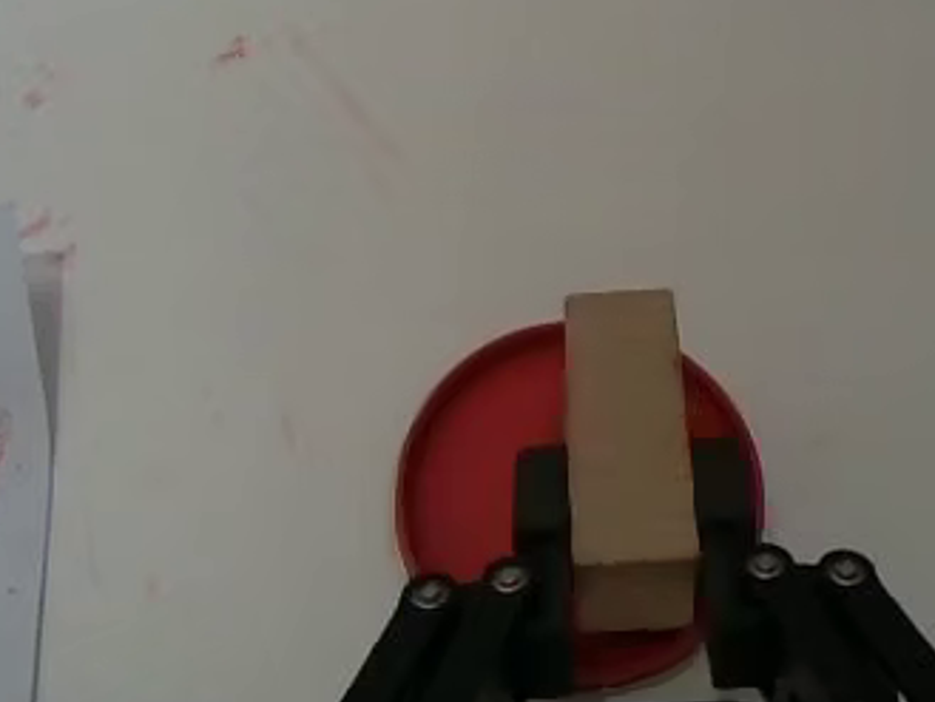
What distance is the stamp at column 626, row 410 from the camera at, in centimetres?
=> 16.6 cm
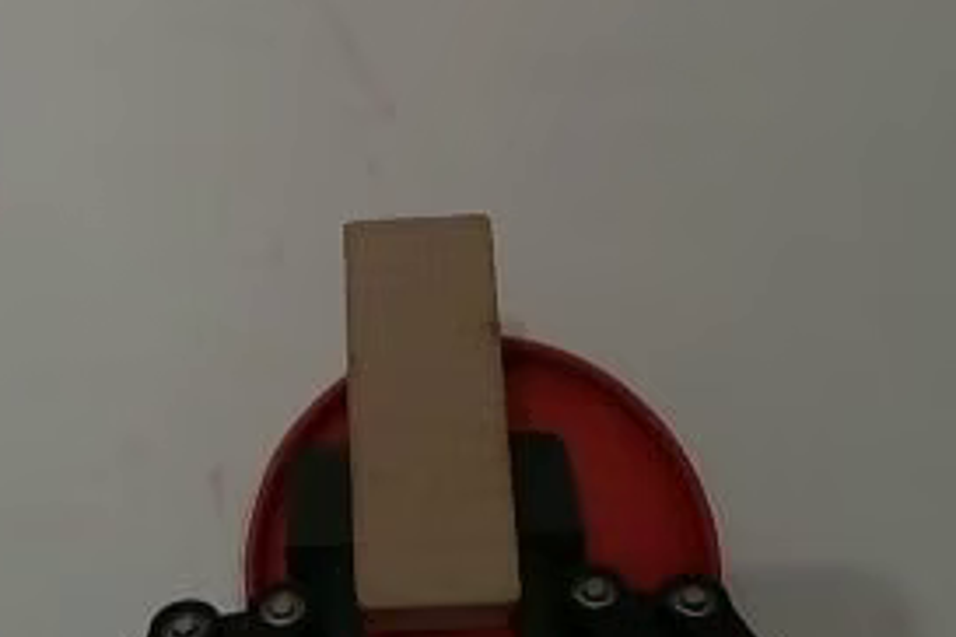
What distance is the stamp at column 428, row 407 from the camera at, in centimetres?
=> 16.3 cm
